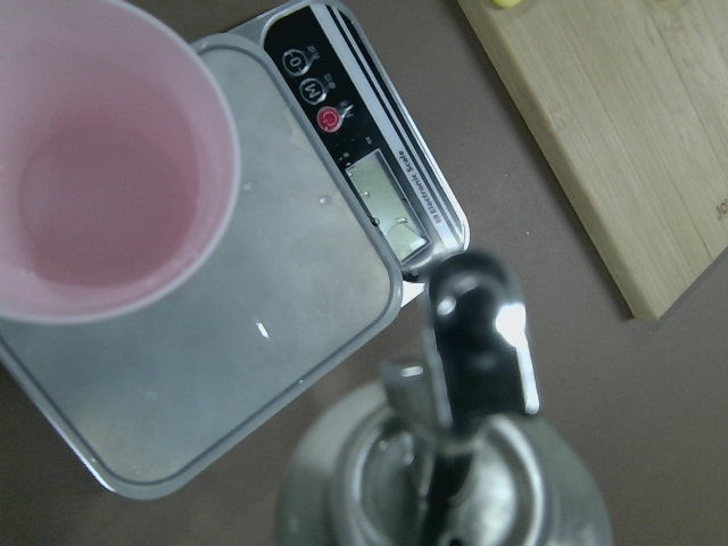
Question: depth from camera for the point at column 529, row 61
Answer in meters. Tell me briefly.
Answer: Around 0.292 meters.

Question: Estimate the true distance between the point at column 529, row 61 and the point at column 225, row 36. Answer in meters. Tell me briefly.
Answer: My estimate is 0.169 meters.

Question: Distance from the point at column 88, row 47 to the point at column 680, row 176? Answer in meters. Tell me briefly.
Answer: roughly 0.339 meters

Question: What's the camera depth reading for the point at column 150, row 444? Answer in meters. Tell me briefly.
Answer: Maybe 0.203 meters.

Question: Need the closer of the point at column 61, row 424 and the point at column 680, row 176 to the camera. Tell me briefly.
Answer: I'd say the point at column 61, row 424.

Question: Tell me the distance from the camera to the point at column 225, row 36. Answer in meters. Tell me briefly.
Answer: That's 0.212 meters.

